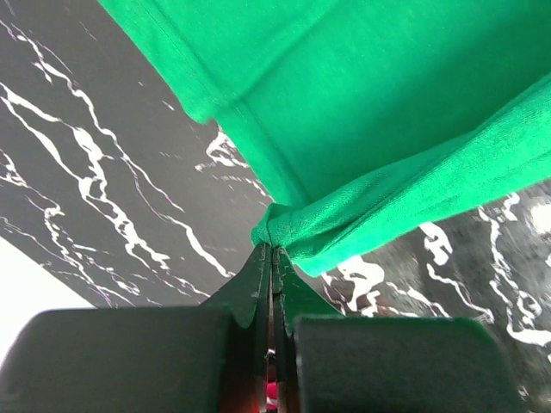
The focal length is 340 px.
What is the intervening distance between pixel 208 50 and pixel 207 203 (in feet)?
0.312

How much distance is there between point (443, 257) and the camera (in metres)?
0.213

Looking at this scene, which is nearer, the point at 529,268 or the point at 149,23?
the point at 149,23

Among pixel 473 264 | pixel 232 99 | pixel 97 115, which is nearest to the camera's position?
pixel 232 99

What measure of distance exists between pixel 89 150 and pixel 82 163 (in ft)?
0.044

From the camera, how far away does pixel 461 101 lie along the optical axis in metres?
0.153

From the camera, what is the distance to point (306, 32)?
0.147 meters

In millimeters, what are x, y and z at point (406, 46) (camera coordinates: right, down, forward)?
(57, -71, 146)

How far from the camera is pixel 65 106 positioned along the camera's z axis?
0.626 ft

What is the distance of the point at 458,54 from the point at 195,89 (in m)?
0.119

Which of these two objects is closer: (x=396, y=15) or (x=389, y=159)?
(x=396, y=15)

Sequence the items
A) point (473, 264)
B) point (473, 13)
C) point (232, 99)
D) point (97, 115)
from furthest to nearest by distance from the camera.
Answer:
point (473, 264)
point (97, 115)
point (232, 99)
point (473, 13)

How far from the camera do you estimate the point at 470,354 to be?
0.030 metres

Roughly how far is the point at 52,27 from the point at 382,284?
245 mm

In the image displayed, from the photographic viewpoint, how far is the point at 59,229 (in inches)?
9.96

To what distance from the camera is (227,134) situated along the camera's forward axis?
0.183 m

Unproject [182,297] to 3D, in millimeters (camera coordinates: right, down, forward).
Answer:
(-79, 73, 280)

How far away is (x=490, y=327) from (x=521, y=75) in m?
0.184

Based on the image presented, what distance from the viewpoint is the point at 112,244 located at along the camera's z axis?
25.4 cm

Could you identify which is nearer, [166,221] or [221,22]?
[221,22]

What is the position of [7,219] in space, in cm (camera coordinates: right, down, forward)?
(-20.8, 0.8, 25.6)

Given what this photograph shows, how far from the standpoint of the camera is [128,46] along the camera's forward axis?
6.53 inches

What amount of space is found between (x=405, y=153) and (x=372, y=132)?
20mm
